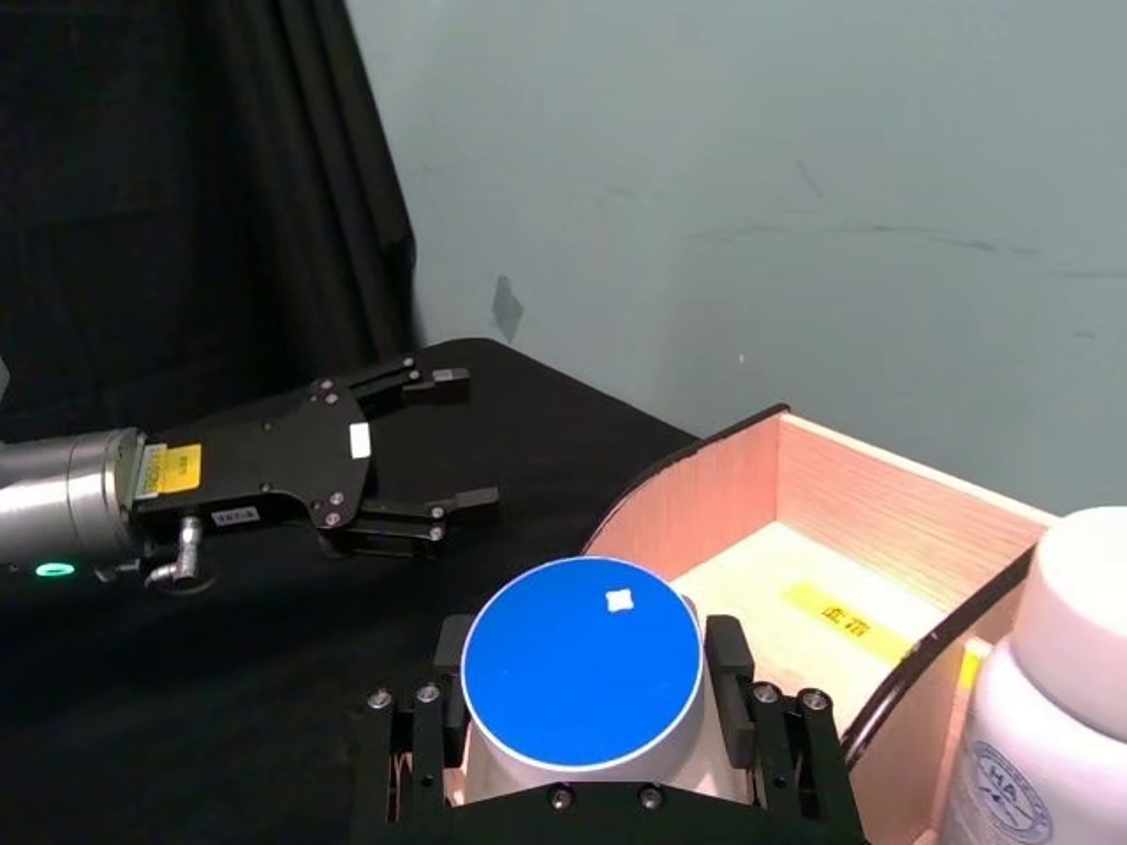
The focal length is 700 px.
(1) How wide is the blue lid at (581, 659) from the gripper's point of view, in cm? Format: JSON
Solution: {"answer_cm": 4.6}
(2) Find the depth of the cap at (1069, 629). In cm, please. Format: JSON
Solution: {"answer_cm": 11.6}
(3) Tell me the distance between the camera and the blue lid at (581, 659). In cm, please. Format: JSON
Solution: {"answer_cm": 13.4}
